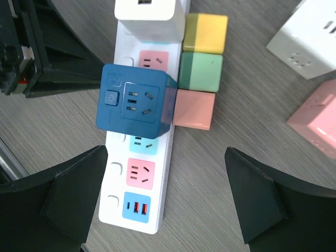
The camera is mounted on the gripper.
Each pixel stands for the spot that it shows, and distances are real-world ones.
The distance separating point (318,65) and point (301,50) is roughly 0.020 m.
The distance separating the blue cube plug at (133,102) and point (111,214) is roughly 0.157 m.
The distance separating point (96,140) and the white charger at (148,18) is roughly 0.180 m.
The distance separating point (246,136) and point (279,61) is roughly 0.093 m.
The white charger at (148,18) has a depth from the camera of 0.172 m.
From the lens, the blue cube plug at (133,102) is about 0.177 m away.
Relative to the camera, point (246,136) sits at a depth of 0.244 m.
